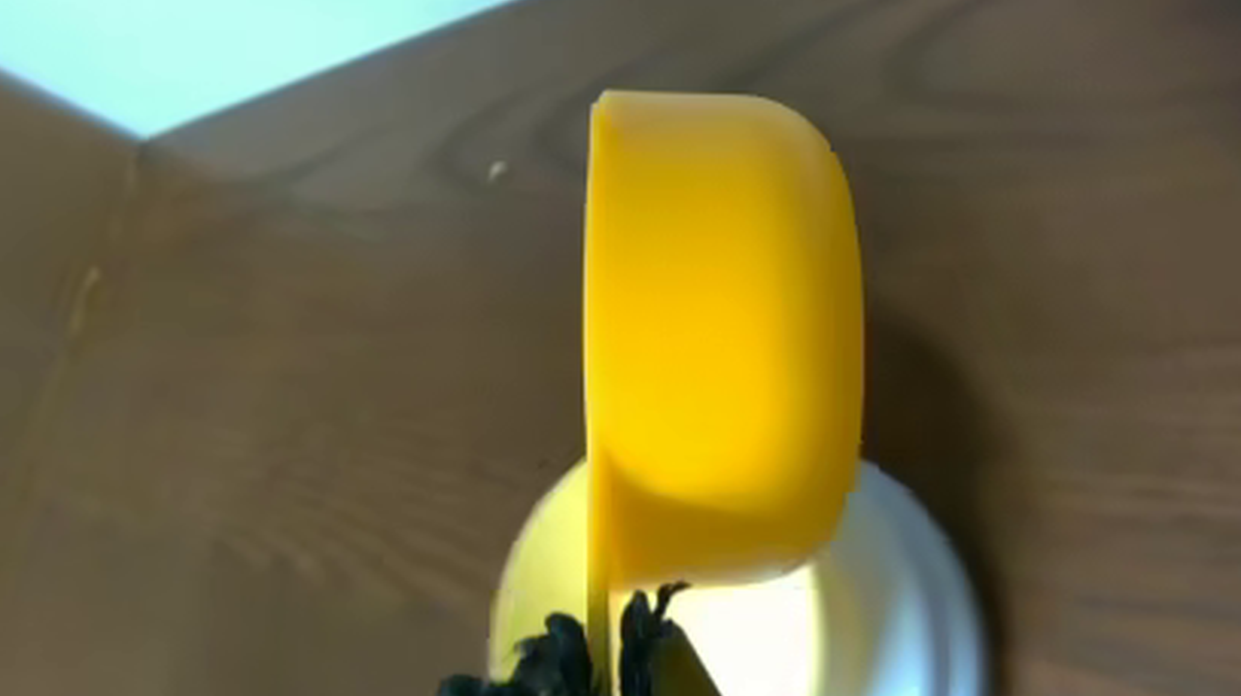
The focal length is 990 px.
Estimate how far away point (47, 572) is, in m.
0.793
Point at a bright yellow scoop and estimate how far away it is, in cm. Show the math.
Position in the image: (725, 296)
Opposite edges: (722, 98), (722, 578)
Span in the image = 578 - 98 = 480 px
Physical span: about 5.4 cm
Depth = focal length * physical span / span in the image = 990 * 5.4 / 480 = 11.1 cm
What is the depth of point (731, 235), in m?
0.103
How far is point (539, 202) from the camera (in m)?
0.507
